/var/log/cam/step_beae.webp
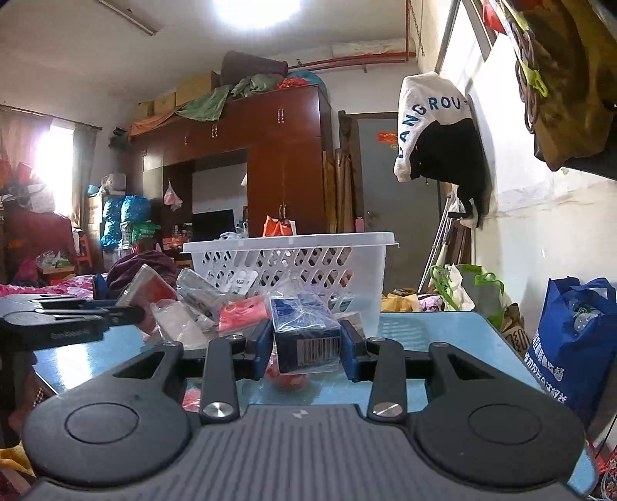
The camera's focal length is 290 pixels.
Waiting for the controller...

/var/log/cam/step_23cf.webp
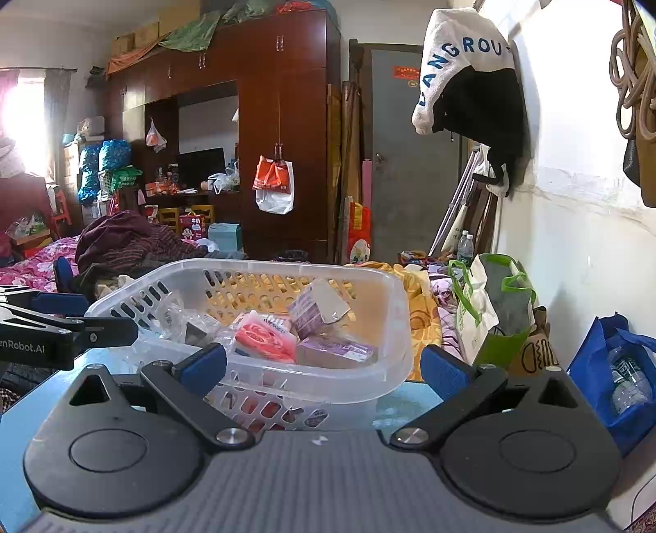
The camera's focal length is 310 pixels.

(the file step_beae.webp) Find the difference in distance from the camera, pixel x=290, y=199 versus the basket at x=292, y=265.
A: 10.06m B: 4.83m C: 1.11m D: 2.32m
D
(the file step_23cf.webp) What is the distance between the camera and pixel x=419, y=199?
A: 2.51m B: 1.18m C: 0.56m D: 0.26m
A
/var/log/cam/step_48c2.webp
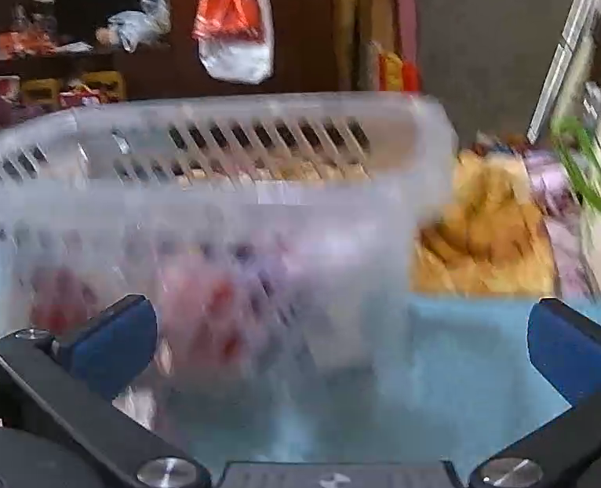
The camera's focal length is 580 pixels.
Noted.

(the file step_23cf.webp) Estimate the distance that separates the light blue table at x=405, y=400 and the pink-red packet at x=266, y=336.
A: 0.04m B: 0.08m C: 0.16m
C
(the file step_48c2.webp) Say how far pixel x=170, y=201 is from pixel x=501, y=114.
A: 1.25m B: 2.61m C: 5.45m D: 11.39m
B
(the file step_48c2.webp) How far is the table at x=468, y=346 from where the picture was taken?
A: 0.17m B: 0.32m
B
